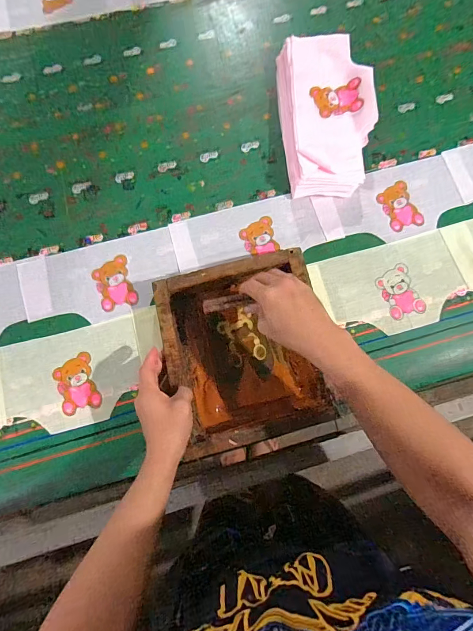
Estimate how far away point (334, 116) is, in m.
0.588
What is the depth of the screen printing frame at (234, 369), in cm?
53.7
